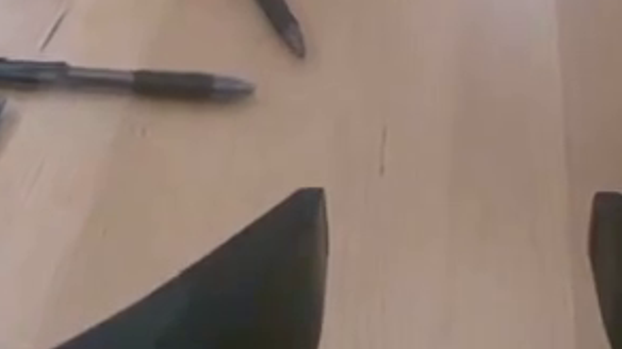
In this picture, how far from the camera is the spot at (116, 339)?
2.5 in

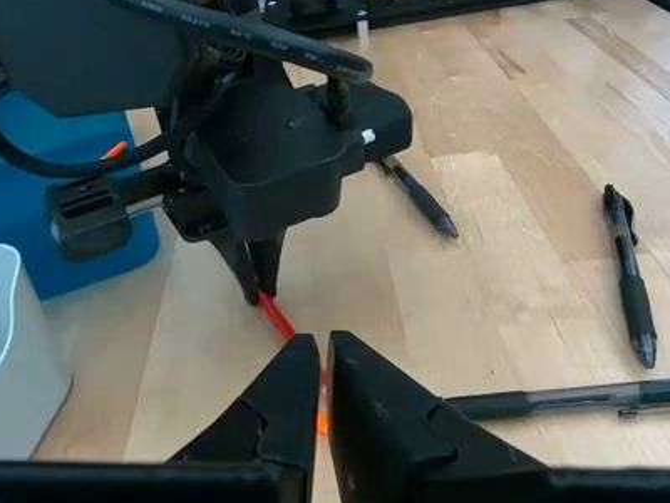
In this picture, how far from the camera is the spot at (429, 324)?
11.5 in

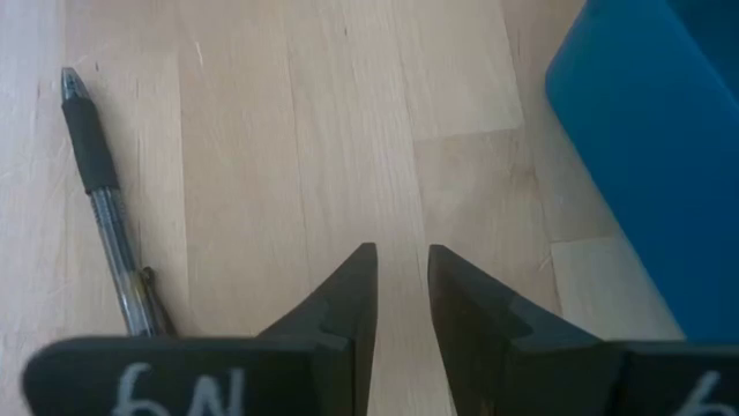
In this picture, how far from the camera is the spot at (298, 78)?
6.2 in

